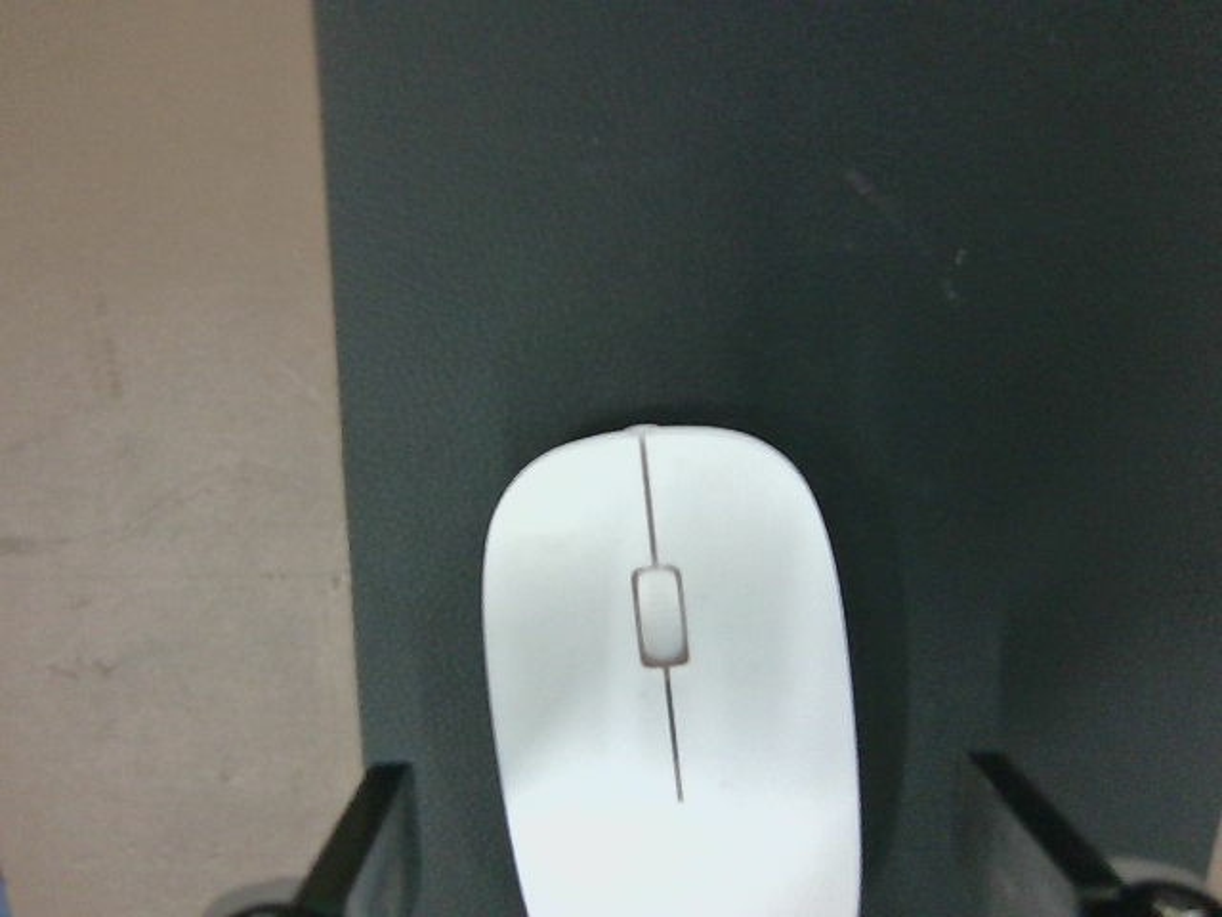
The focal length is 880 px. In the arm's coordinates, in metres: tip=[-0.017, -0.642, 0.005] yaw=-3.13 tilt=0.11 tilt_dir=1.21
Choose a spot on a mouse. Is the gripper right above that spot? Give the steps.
Mouse: at (669, 650)
Where the gripper would land: (682, 784)
Error right in the image ≈ -0.003 m
Error up in the image ≈ 0.033 m
Image right, in the arm's axes = (cos(yaw), sin(yaw)) = (cos(-3.13), sin(-3.13)) = (-1.000, -0.012)
Image up, in the arm's axes = (-sin(yaw), cos(yaw)) = (0.012, -1.000)
Move = error right × image right + error up × image up = -0.003 × (-1.000, -0.012) + 0.033 × (0.012, -1.000) = (0.003, -0.033) m
Target = tip + move = (-0.017, -0.642) + (0.003, -0.033) = (-0.014, -0.675) m
Distance to move = √(0.003² + (-0.033)²) = 0.033 m
Lined up (within 0.02 m)? 0.033 ≥ 0.02, so no
